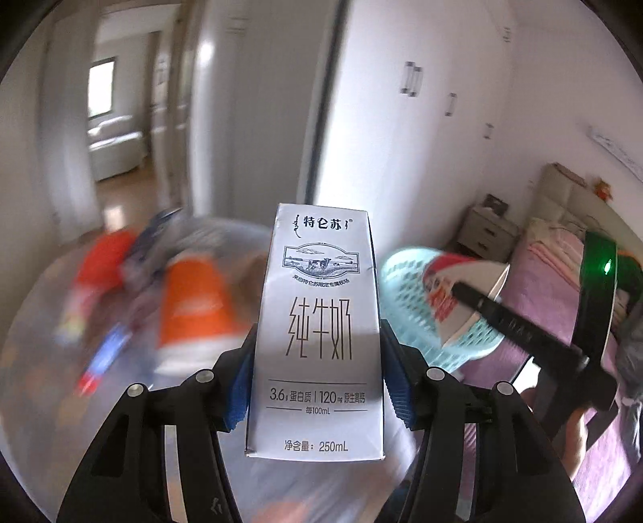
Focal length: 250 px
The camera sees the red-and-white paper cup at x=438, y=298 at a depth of nine inches.
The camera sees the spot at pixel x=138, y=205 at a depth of seventy-six inches.
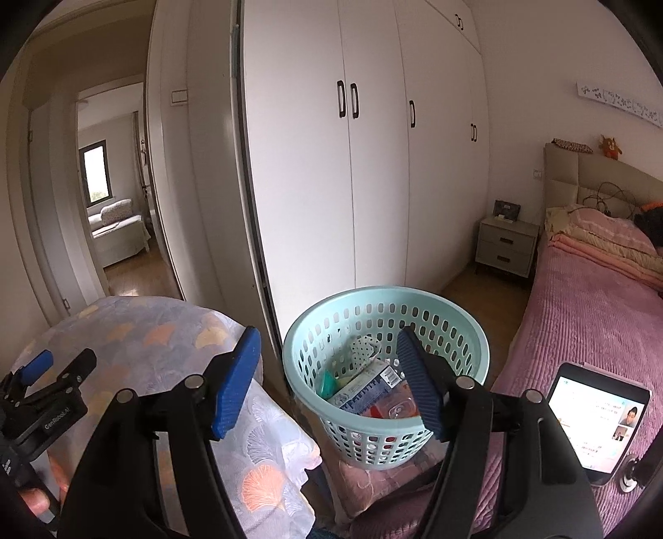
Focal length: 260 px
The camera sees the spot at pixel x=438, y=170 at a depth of forty-seven inches.
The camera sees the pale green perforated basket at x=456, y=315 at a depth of fourteen inches.
